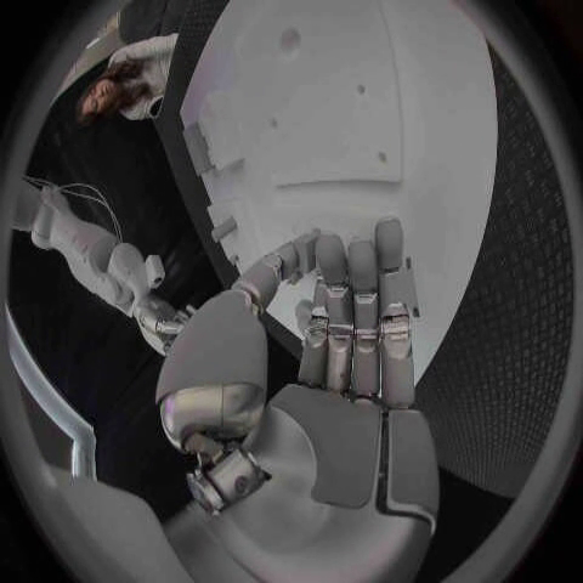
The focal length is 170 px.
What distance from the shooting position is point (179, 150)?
0.298m

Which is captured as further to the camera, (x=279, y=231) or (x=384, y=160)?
(x=279, y=231)

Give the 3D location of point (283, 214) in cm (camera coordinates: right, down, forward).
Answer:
(-1.1, -6.0, 15.3)

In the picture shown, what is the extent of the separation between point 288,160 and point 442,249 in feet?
0.379

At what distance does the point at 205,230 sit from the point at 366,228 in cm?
49.3

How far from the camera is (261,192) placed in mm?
165

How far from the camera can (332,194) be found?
111 millimetres

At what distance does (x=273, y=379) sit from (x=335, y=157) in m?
0.756

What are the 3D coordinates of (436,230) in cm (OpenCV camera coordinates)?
(7.9, -2.8, 7.0)

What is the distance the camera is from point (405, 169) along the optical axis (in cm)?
6.7

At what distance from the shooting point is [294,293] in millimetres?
232

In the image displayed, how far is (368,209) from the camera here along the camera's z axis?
9.5 cm

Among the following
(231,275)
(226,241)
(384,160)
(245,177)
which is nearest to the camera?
(384,160)

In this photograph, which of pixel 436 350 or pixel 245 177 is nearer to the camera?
pixel 436 350

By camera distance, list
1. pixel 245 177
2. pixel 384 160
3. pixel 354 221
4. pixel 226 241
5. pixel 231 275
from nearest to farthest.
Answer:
1. pixel 384 160
2. pixel 354 221
3. pixel 245 177
4. pixel 226 241
5. pixel 231 275

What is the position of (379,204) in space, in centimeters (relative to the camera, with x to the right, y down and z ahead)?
(5.2, -4.3, 8.9)

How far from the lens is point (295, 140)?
9.7 cm

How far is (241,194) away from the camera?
19.7 cm

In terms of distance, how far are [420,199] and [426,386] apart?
15.9cm

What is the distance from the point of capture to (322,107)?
0.237 ft

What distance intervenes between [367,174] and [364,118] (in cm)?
2.5

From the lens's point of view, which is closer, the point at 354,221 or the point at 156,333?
the point at 354,221

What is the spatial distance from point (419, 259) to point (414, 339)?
62mm
